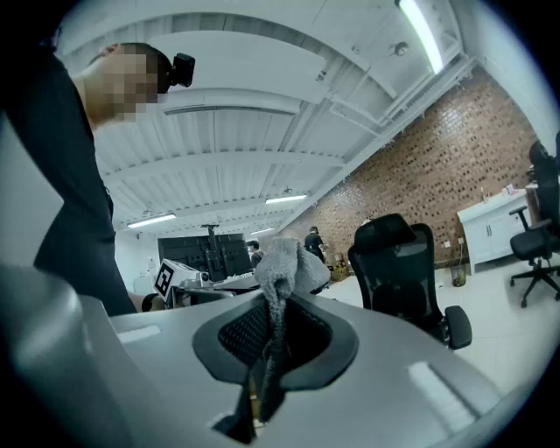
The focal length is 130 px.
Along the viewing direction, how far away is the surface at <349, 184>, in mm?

2910

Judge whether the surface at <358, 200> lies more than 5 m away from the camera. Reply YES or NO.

NO

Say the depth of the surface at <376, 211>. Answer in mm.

2415

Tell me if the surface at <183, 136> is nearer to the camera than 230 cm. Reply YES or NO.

YES

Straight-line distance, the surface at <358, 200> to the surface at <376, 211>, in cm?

50.0

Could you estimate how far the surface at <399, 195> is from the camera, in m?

1.937

